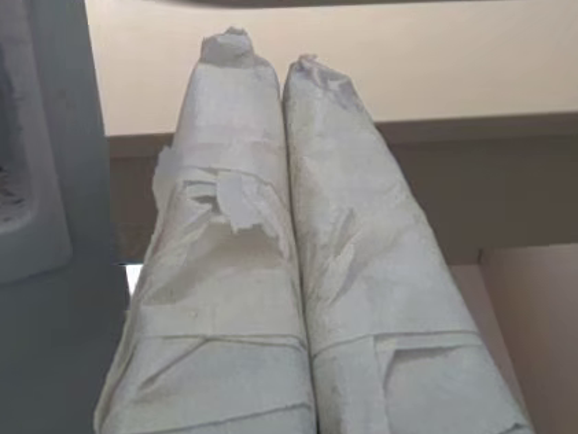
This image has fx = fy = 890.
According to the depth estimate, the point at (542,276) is 85.1 centimeters from the camera.
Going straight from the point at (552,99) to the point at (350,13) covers 12.9 centimeters.
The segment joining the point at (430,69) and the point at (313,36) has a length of 7.0 centimeters.
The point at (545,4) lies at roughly 52.8 centimeters from the camera.
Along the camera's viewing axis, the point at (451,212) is 50.1 centimeters out.
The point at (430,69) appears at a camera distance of 48.1 centimeters.
